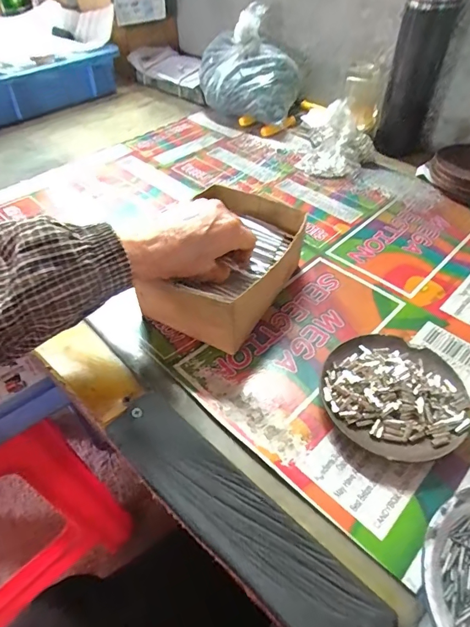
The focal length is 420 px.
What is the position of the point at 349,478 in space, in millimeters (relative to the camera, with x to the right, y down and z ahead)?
(84, 121, 311)

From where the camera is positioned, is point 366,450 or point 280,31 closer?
point 366,450

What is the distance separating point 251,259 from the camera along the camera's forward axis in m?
0.436

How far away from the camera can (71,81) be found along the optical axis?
715 mm

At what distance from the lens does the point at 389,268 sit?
0.467 meters

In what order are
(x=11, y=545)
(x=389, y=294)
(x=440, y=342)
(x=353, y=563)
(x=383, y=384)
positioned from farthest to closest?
(x=11, y=545)
(x=389, y=294)
(x=440, y=342)
(x=383, y=384)
(x=353, y=563)

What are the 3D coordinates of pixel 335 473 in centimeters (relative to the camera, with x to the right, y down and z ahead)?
(7.5, 11.8, 31.4)

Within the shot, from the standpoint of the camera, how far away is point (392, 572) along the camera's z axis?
0.888 ft

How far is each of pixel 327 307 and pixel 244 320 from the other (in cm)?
10.2

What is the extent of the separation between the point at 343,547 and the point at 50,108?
826 millimetres

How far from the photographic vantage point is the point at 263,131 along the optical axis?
0.677m

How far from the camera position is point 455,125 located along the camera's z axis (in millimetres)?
618

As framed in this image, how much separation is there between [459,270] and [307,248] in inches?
6.55

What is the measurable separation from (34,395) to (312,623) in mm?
365

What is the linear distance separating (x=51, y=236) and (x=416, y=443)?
30.7 cm

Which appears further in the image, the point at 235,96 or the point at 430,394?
the point at 235,96

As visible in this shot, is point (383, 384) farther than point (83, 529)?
No

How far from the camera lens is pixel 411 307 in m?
0.426

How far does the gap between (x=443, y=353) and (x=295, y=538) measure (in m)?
0.218

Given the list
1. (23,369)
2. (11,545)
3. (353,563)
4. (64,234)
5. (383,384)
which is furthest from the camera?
(11,545)

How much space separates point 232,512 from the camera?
28.9 cm

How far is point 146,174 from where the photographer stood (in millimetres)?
608

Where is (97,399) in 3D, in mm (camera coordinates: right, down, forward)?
(-118, 74, 365)
